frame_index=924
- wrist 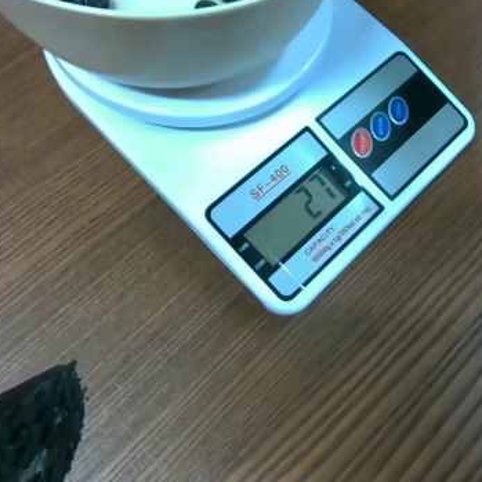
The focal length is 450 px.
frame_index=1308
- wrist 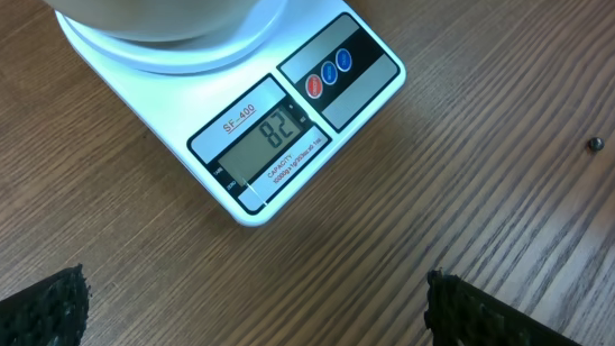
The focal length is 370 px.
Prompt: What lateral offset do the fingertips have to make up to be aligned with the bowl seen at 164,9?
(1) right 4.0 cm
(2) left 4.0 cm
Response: 2

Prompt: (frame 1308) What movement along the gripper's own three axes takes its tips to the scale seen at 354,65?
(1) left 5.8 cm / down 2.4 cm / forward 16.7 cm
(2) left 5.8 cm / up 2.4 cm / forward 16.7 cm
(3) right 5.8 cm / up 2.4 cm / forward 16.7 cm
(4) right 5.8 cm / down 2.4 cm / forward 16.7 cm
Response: 3

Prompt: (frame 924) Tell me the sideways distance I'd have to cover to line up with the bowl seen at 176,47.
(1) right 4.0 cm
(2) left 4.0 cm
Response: 2

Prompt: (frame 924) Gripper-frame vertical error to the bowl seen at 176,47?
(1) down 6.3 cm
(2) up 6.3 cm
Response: 2

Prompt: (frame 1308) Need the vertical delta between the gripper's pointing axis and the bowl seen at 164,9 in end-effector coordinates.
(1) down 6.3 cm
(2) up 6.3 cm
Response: 2

